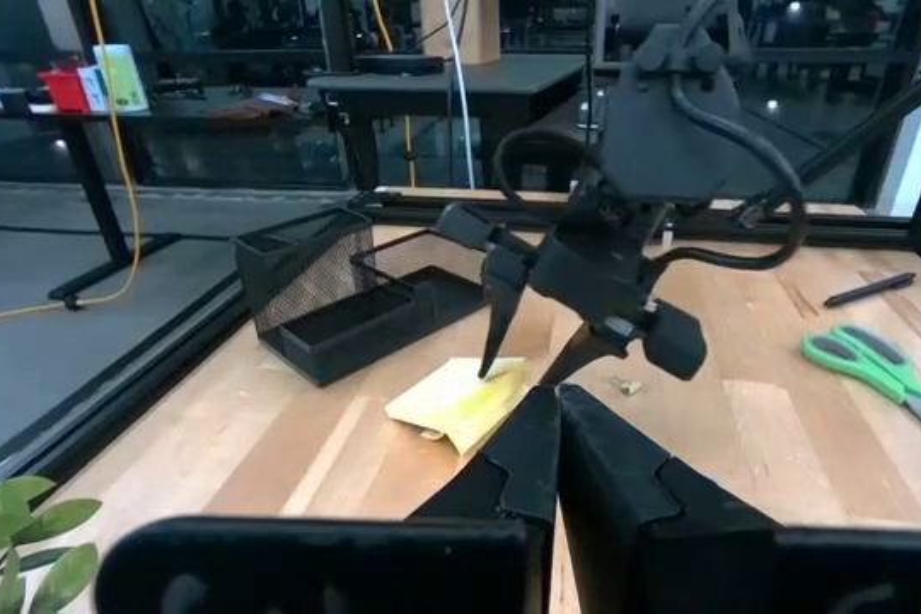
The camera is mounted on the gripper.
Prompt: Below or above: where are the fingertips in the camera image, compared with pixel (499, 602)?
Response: Above.

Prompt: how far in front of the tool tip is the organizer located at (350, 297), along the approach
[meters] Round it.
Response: 0.38 meters.

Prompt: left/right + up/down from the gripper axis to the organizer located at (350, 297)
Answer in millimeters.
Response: 153 millimeters left / 104 millimeters down.

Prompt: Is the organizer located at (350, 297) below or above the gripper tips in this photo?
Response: Above.

